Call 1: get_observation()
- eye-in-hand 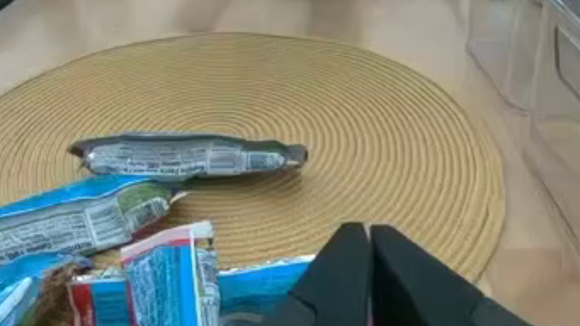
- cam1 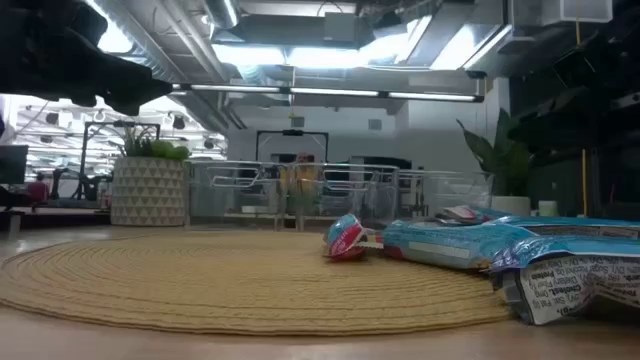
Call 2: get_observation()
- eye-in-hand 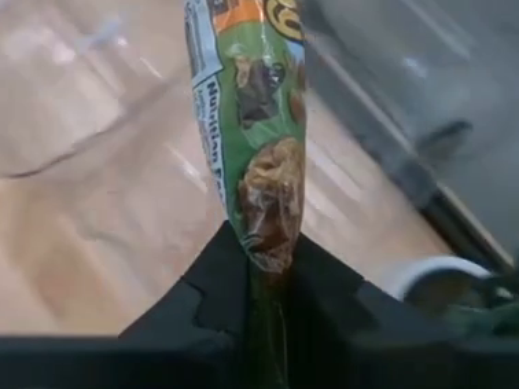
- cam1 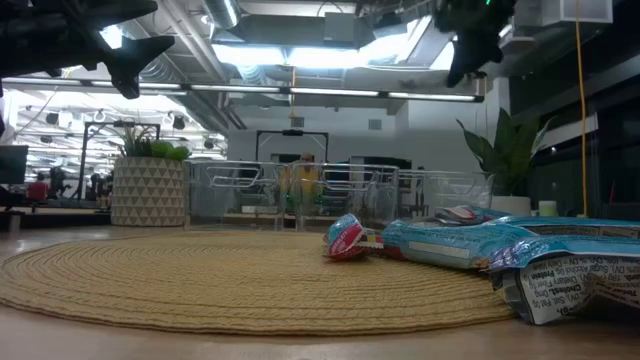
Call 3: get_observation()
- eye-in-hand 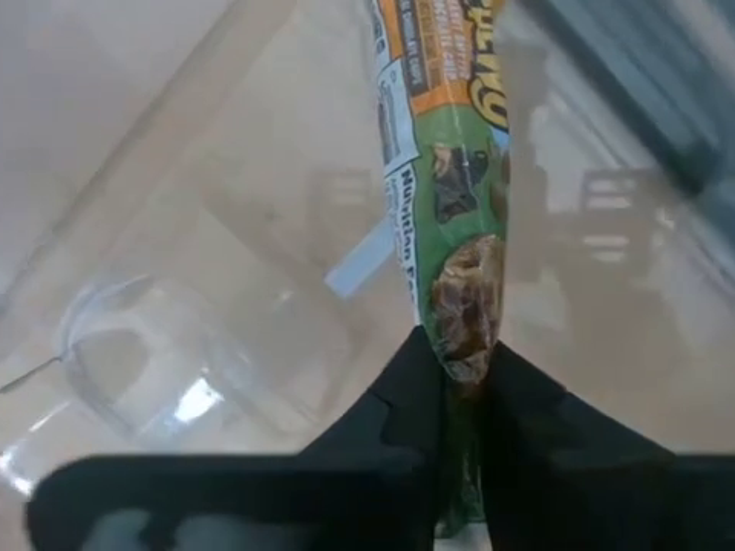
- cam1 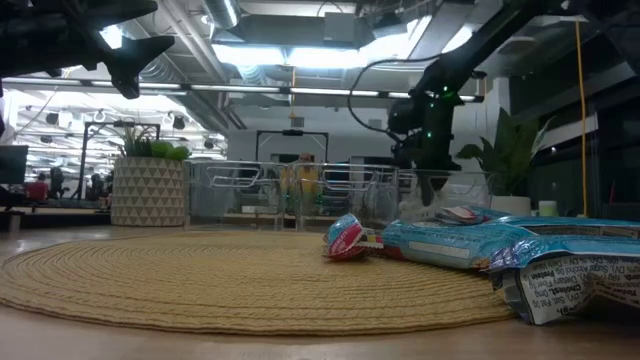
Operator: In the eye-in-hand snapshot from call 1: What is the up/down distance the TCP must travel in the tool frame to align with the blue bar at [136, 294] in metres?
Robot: 0.069m down.
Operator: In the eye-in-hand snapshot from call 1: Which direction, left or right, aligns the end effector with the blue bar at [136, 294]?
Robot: Left.
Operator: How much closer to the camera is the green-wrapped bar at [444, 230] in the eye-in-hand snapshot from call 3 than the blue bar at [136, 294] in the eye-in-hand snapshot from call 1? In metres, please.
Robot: 0.134m.
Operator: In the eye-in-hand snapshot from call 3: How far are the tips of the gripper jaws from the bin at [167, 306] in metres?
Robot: Approximately 0.105m.
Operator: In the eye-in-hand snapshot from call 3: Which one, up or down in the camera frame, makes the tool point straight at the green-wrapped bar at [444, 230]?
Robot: Up.
